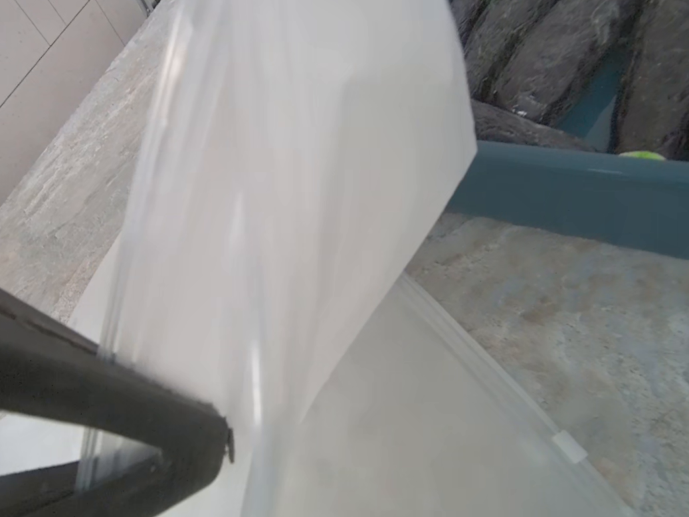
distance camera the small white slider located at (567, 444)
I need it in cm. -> About 21.8 cm.
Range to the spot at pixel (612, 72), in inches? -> About 12.1 in.
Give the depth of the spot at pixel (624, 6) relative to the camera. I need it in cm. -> About 29.6 cm.
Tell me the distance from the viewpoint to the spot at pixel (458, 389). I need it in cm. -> About 24.2 cm.
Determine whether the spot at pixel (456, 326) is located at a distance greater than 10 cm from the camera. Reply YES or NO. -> YES.
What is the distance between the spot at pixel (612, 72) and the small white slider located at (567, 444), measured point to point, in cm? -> About 20.1 cm.
